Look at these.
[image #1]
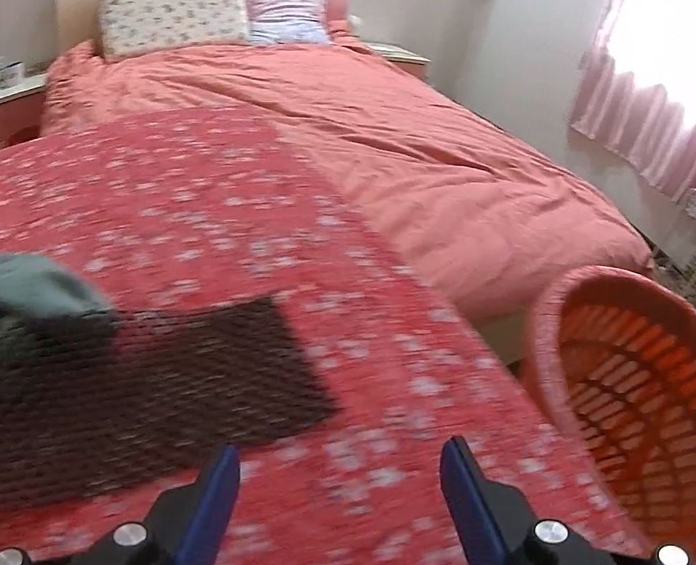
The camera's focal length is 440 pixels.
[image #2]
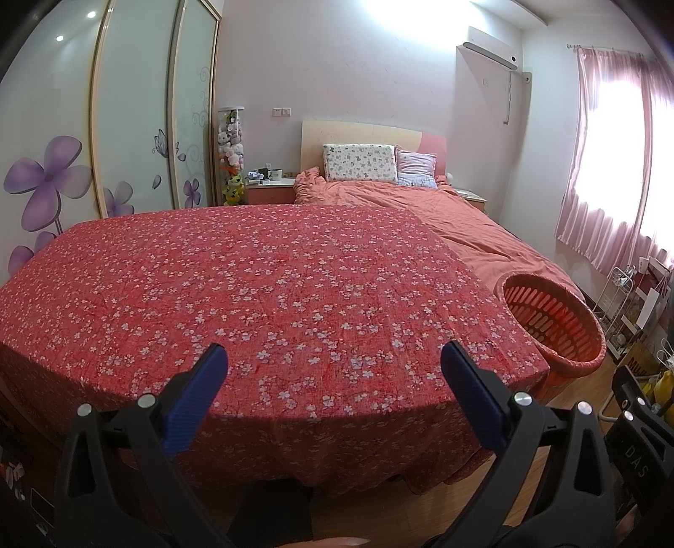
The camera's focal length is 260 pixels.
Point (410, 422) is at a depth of 212 mm.
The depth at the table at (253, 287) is 339 mm.
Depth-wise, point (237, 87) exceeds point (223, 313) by 1514 mm.
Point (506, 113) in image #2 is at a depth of 2133 mm.
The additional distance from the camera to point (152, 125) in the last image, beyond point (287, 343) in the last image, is 790 mm.
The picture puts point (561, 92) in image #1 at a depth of 2280 mm.
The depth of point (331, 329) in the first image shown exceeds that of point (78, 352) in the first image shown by 45 mm.
